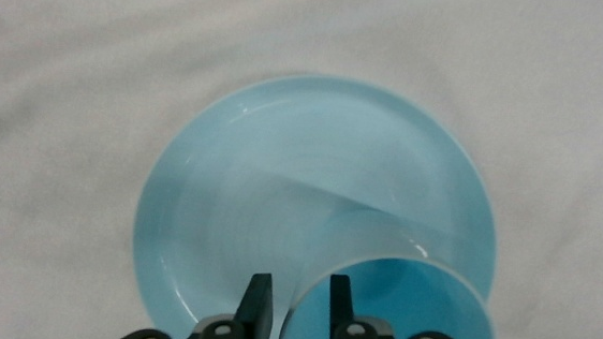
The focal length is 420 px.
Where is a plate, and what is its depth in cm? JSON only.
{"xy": [248, 185], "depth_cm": 21.6}
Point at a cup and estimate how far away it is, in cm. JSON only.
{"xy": [409, 317], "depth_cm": 20.1}
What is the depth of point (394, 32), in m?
0.20
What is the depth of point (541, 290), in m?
0.23
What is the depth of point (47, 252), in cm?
22.8
